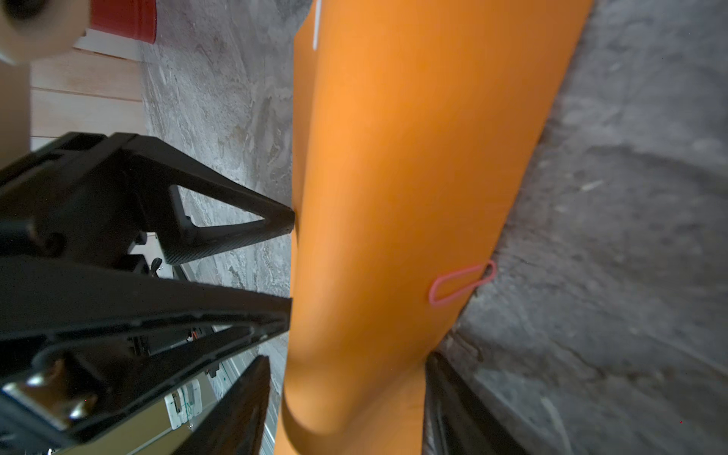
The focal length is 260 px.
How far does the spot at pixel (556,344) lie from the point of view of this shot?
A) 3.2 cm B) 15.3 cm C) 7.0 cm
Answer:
C) 7.0 cm
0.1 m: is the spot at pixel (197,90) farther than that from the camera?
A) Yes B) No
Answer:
A) Yes
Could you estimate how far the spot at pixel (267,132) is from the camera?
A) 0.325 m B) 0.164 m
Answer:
B) 0.164 m
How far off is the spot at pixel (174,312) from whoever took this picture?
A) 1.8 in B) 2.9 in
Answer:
B) 2.9 in
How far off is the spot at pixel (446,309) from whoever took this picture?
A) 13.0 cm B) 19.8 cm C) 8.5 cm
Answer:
C) 8.5 cm
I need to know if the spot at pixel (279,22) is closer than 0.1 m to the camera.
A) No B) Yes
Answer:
A) No
